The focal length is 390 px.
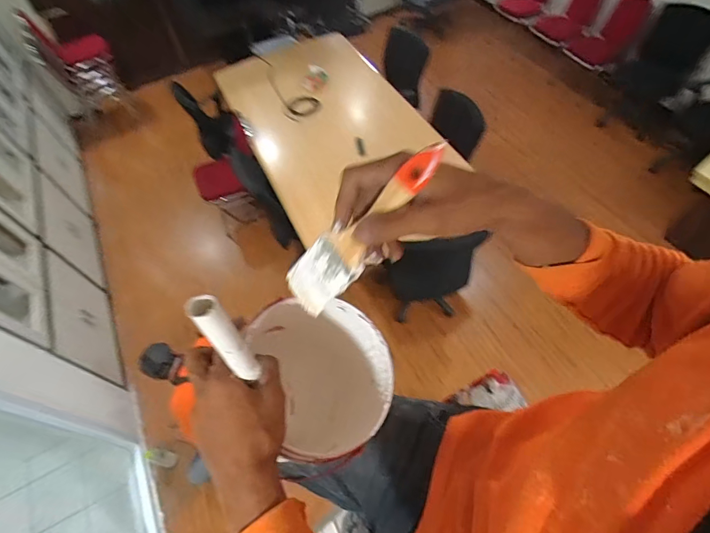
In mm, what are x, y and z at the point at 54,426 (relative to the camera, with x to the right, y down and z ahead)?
(-1494, 796, 1993)

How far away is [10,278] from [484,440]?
8.870 feet

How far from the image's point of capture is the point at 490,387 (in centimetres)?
66.9

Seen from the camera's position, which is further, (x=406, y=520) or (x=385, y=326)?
(x=385, y=326)

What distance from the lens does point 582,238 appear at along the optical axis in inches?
13.68

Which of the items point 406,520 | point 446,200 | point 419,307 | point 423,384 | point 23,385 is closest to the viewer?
point 446,200

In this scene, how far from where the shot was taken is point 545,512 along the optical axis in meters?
0.30

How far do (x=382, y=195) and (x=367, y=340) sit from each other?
0.24m

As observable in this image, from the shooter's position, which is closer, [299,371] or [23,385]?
[299,371]

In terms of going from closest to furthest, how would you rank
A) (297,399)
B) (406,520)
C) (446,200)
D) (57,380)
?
(446,200) < (406,520) < (297,399) < (57,380)

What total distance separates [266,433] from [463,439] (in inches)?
10.43

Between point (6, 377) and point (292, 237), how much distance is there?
1.70 meters

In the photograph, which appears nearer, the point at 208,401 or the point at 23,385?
the point at 208,401

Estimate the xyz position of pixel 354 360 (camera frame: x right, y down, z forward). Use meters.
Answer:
(0.000, 0.142, 0.599)

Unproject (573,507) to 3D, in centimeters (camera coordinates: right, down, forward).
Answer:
(14.9, 16.4, 27.0)

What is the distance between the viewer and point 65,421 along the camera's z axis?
2.06 meters

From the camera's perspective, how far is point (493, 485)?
401mm

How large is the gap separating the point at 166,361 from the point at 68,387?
536mm

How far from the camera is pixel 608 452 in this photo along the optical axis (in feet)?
0.82

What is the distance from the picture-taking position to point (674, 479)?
0.19 metres

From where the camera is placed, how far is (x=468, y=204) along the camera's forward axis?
1.007ft

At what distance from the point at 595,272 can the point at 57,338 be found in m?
2.79

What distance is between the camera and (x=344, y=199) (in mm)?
332
